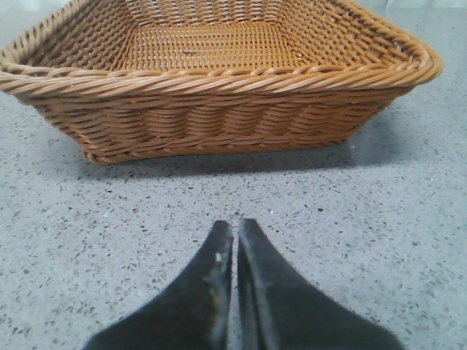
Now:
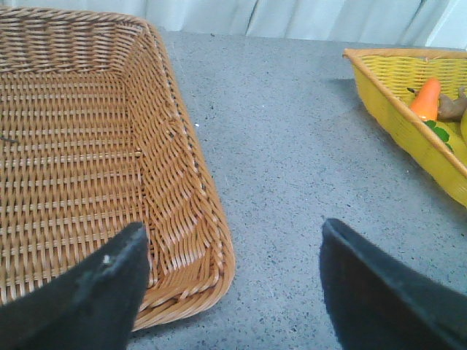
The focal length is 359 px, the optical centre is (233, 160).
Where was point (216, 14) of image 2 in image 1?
out of view
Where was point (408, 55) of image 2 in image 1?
out of view
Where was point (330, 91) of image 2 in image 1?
out of view
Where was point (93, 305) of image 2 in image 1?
on the gripper
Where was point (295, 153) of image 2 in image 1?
out of view
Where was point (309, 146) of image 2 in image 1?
out of view
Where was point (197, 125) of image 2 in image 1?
hidden
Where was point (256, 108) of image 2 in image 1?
hidden
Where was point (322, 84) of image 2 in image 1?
out of view
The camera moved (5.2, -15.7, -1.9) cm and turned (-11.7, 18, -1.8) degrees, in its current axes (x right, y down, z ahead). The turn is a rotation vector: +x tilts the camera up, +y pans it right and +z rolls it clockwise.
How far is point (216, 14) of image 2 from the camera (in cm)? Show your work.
Match in image 1: out of view, so can't triangulate
Depth by eye: about 54.9 cm
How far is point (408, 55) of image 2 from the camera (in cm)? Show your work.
Match in image 1: out of view, so can't triangulate
Depth by eye: about 52.9 cm
